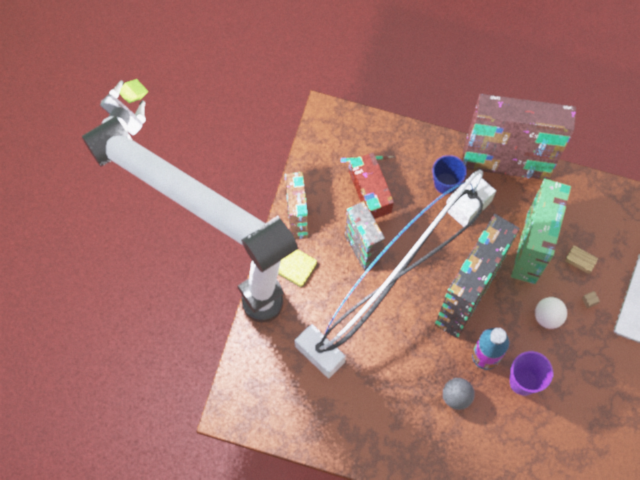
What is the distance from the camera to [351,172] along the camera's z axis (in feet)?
8.78

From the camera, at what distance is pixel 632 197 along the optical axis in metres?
2.69

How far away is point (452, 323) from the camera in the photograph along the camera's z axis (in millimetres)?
2511

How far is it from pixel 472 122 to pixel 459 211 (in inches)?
7.86

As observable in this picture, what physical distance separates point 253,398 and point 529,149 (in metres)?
0.79

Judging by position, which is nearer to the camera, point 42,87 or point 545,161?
point 545,161

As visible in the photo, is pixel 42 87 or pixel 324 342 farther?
pixel 42 87

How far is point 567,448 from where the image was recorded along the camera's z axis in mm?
2517

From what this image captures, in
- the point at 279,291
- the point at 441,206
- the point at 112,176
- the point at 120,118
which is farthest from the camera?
the point at 112,176

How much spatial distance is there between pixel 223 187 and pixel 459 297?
1.36m

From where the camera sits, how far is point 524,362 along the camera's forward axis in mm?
2527

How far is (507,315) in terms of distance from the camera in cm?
260.7

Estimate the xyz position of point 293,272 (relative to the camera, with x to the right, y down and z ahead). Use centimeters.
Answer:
(-5.8, 7.1, 260.6)

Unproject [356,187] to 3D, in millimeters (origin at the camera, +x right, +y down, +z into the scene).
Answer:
(81, -117, 2677)

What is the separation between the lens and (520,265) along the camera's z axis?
2545 mm

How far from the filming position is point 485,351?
244.7cm

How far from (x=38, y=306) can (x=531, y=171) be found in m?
1.52
